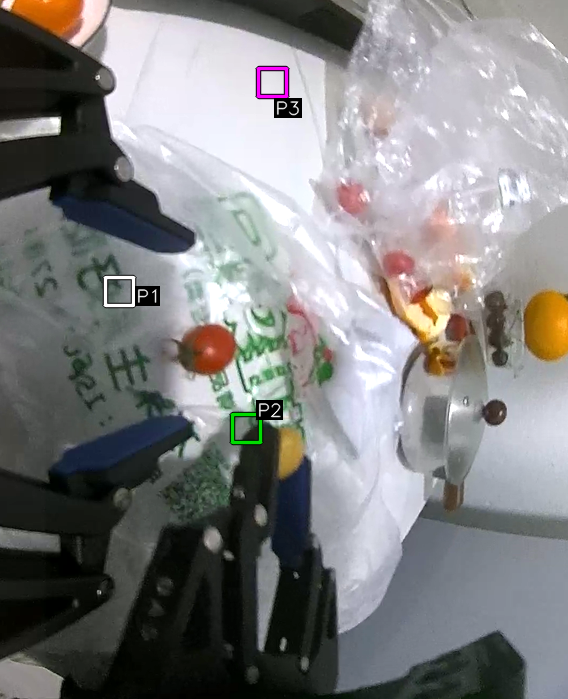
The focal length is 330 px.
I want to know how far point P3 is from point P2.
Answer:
~10.8 in
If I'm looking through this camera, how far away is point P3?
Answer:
~8.2 in
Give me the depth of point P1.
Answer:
~5.6 in
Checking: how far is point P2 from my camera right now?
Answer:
~7.7 in
